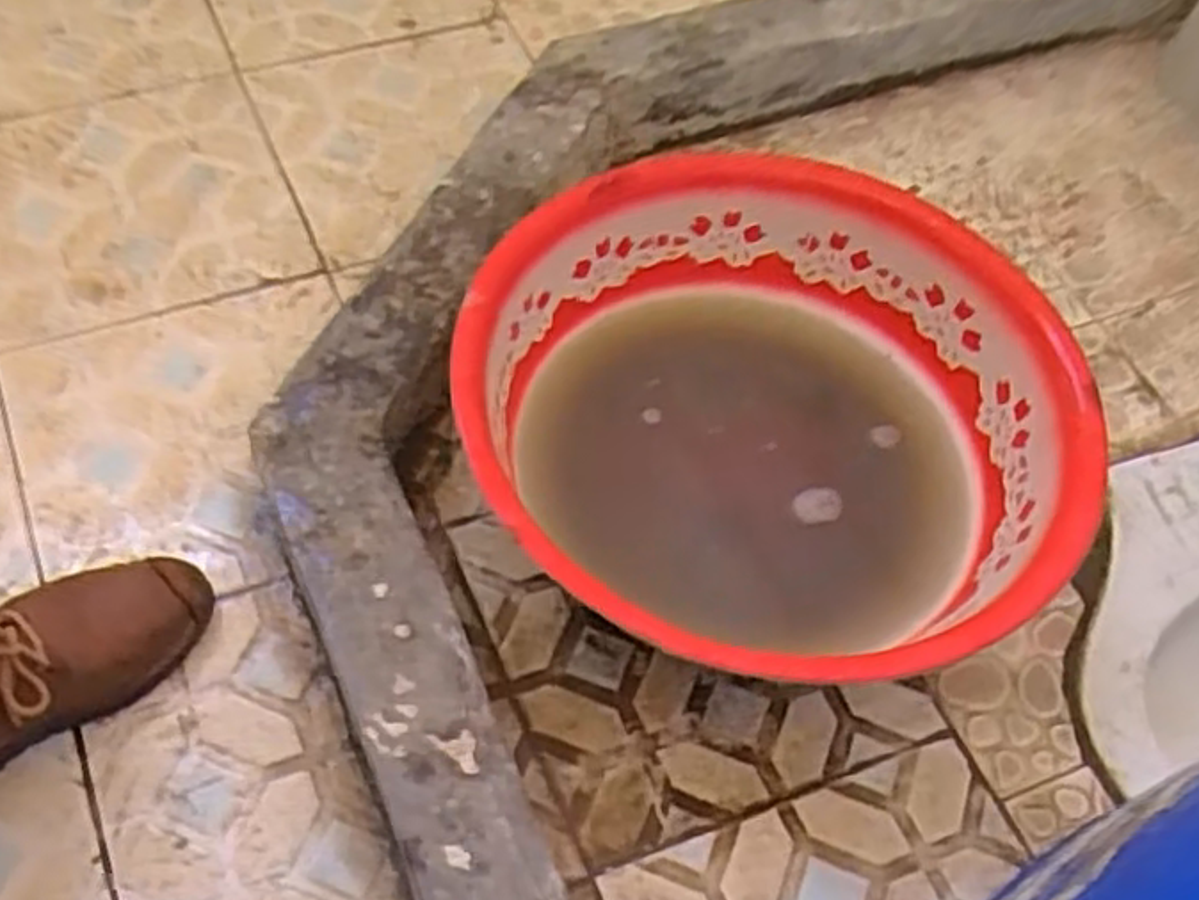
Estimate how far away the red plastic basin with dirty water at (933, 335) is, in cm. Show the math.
Opposite edges: (454, 417), (1105, 417)
Real size ≈ 41.9 cm
Size in pixels = 1105 - 454 = 651 px
Focal length ≈ 1100 px
Distance from the camera = focal length · real size / size in pixels = 1100 · 41.9 / 651 = 70.8 cm
